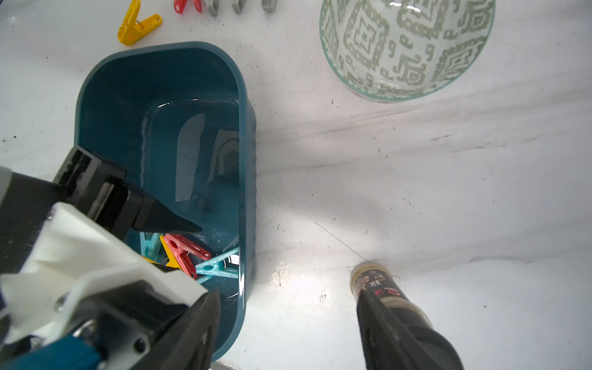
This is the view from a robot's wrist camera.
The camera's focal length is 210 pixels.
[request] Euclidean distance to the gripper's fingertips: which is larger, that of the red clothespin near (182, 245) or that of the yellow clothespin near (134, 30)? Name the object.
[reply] The yellow clothespin
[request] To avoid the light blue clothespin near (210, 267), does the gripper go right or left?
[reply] Right
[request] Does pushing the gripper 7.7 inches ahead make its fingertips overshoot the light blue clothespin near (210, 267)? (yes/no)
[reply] Yes
